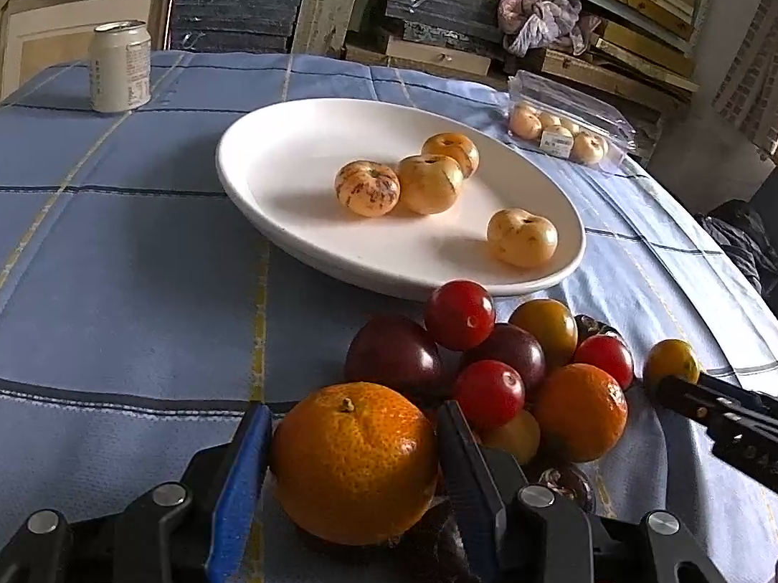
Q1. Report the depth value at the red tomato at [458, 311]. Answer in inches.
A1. I'd estimate 6.8 inches.

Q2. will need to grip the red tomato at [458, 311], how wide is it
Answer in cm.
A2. I'd say 3.0 centimetres.

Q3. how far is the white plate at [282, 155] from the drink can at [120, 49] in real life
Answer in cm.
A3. About 20.8 centimetres, straight-line.

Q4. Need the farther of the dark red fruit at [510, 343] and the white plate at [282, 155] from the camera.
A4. My answer is the white plate.

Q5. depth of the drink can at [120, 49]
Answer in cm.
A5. The drink can at [120, 49] sits about 31.9 centimetres away.

